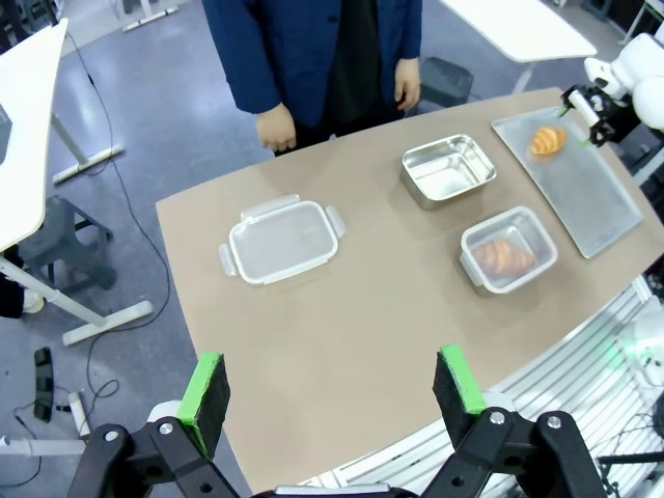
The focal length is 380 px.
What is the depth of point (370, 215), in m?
0.73
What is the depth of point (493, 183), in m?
0.78
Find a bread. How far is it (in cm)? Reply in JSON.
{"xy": [550, 139], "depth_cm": 79.7}
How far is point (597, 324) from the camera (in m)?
0.79
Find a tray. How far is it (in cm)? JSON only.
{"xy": [577, 182], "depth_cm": 80.0}
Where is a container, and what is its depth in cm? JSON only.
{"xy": [441, 170], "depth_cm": 78.3}
